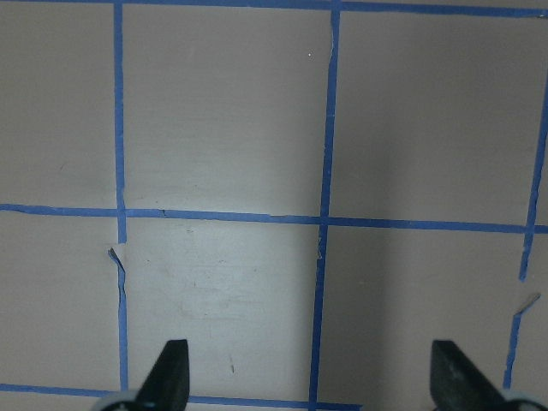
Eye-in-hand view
Prompt: Estimate how far from the lens point <46, 144> is. Reply in plain English.
Response: Depth: 463 mm.

Prompt: ok so point <433, 361> and point <438, 128>, which one is further away from the camera in this shot
Reply in plain English.
Response: It's point <438, 128>.

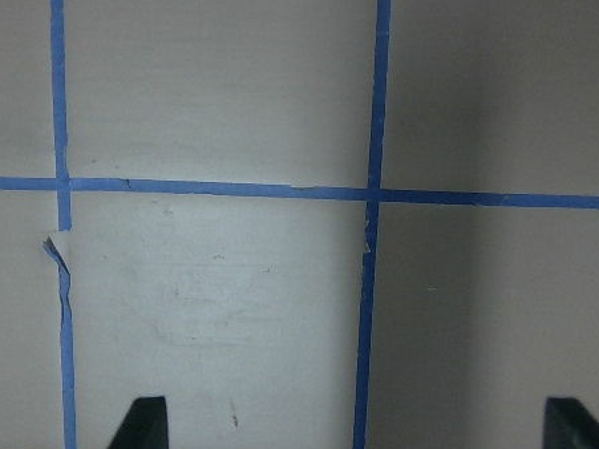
Prompt: Estimate how far from the lens point <9, 179> is. Reply in plain English.
Response: Depth: 481 mm.

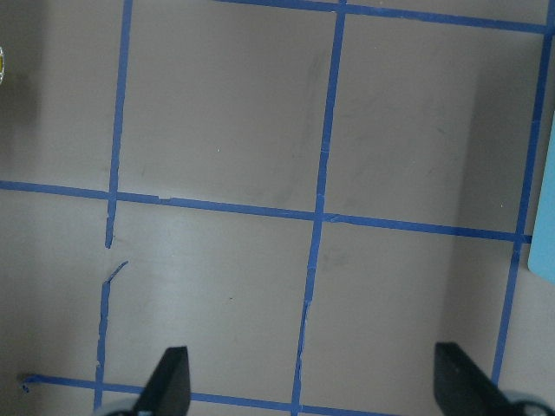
Prompt: Estimate how far from the lens point <258, 384> is. Reply in plain English.
Response: Depth: 500 mm.

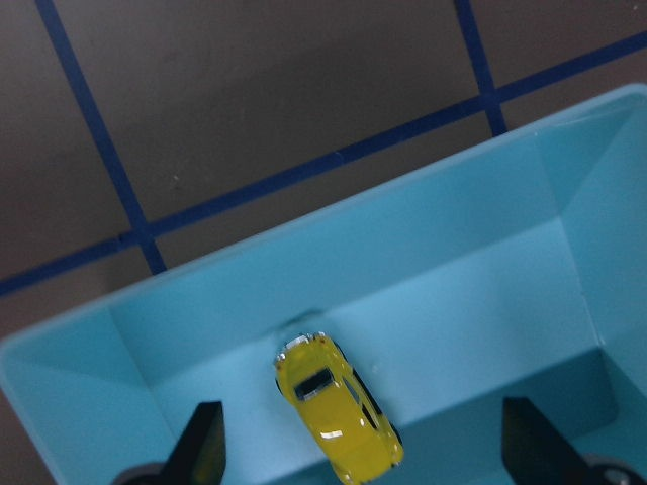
Prompt: Estimate how far from the lens point <218, 395> is. Reply in plain English.
Response: Depth: 316 mm.

